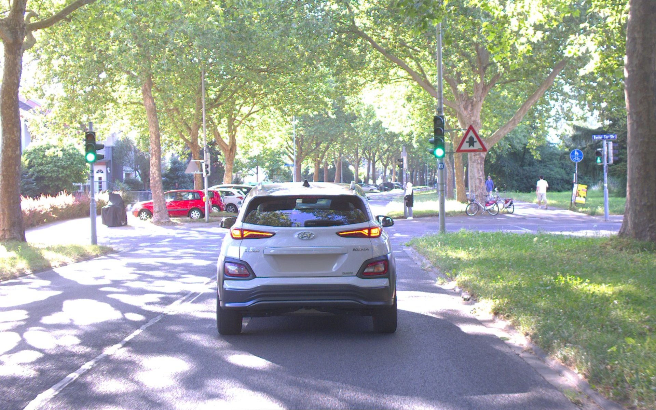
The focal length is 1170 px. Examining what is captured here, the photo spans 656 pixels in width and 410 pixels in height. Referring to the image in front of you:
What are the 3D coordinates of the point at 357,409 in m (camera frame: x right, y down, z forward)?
(0.22, 1.44, 8.13)

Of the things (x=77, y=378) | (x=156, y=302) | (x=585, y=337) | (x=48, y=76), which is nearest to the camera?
(x=77, y=378)

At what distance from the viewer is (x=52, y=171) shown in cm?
6860

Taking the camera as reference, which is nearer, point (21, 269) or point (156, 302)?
point (156, 302)

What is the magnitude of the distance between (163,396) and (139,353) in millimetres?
2418

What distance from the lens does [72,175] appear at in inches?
2701

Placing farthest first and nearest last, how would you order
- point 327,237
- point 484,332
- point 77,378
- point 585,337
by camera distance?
1. point 484,332
2. point 327,237
3. point 585,337
4. point 77,378

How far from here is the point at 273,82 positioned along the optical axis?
67.8 metres

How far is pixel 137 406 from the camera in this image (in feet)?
26.9

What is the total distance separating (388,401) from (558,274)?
8.76 meters

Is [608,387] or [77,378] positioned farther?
[77,378]

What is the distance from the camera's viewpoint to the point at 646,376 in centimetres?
775

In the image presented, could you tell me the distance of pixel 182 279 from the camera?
20.2 metres

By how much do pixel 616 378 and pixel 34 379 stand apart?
4607mm

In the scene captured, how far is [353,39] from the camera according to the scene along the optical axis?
4728 cm

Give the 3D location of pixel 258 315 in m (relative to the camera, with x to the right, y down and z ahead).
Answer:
(-0.64, 1.08, 11.05)

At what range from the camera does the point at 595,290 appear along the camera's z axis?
13.7 metres

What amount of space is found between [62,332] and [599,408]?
669 cm

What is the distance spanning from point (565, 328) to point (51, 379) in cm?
475

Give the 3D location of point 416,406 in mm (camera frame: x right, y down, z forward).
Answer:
(629, 1420, 8148)

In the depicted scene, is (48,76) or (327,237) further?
(48,76)

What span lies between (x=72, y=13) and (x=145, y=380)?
3113 cm

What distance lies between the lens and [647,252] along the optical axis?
64.8 ft
